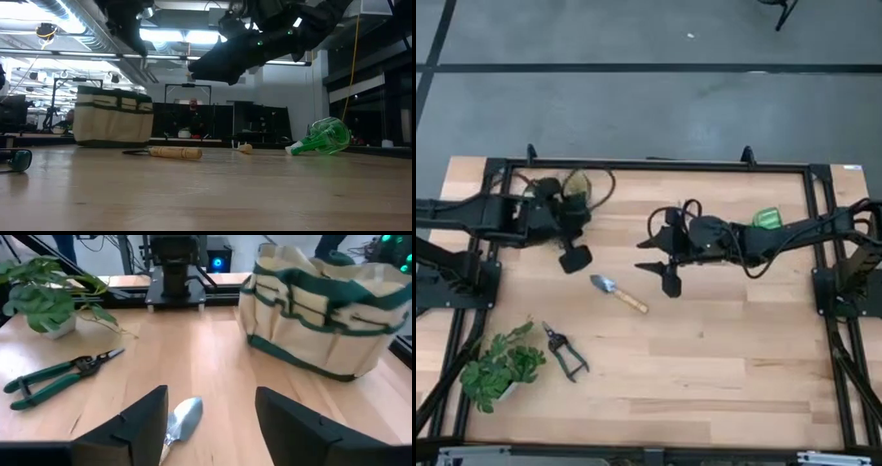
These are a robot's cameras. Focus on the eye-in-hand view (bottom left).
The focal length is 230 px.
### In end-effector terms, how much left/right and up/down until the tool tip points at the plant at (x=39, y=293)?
Left 23.5 centimeters, up 3.1 centimeters.

